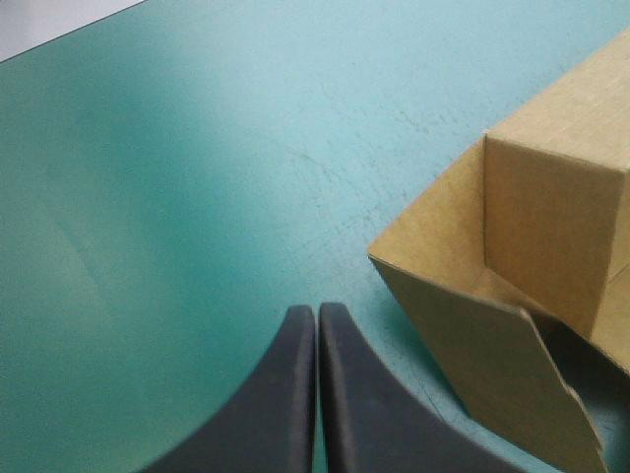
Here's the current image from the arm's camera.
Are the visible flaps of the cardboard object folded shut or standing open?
At least one flap is standing open.
Please report the distance between the lens and the surface at [273, 399]. Answer in centimetres.
Estimated at 7.7 cm.
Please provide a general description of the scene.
A brown cardboard box with an open flap is partly visible at the right, on a plain blue-green surface. The dark fingers of the gripper extend into view from the bottom edge. The remainder of the surface in view appears empty.
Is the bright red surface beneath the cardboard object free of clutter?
The surface is blue-green, not red; it appears uncluttered.
Who's closer to the camera, the tabletop at [59, 41] or the surface at [216, 224]?
It's the surface at [216, 224].
Is the surface at [122, 63] more in the foreground than the surface at [143, 308]?
No
How far apart, point to point, are the surface at [170, 401] and the tabletop at [59, 41], in centimetres?
38.8 cm
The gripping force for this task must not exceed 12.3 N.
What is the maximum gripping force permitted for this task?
12.3 N
